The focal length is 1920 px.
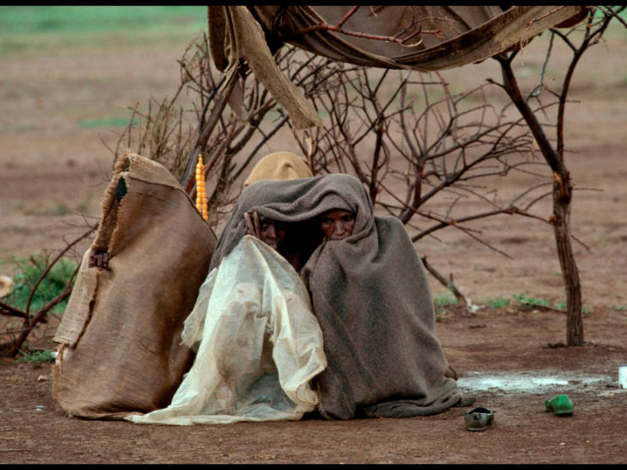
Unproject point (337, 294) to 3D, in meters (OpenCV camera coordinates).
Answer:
(0.12, 0.29, 9.32)

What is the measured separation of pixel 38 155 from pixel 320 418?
25080mm

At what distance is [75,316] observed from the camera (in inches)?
382

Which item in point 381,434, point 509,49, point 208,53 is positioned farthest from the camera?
point 208,53

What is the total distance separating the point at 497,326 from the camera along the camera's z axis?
581 inches

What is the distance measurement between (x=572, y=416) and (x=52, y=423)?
8.20 ft

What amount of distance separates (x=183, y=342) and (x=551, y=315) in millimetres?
6512

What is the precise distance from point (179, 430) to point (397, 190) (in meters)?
18.9

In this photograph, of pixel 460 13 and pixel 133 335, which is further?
pixel 460 13

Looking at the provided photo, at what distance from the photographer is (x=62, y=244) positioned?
72.0 ft

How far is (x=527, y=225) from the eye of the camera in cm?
2382

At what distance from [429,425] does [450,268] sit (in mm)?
10701

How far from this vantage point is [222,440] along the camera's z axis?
329 inches

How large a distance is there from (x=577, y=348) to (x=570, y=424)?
3.99 m

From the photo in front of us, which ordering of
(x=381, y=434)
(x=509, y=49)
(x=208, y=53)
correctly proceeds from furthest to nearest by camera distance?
1. (x=208, y=53)
2. (x=509, y=49)
3. (x=381, y=434)

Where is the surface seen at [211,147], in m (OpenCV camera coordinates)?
(-0.68, -0.58, 12.74)

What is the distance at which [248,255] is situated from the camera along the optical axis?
368 inches

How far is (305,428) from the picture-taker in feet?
29.0

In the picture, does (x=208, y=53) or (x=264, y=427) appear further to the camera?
(x=208, y=53)

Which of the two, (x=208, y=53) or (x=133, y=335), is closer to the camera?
(x=133, y=335)

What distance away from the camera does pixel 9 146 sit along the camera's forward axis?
35.3 metres

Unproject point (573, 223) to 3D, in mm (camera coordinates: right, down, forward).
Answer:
(3218, -139, 23751)

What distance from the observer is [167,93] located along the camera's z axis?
42.5m
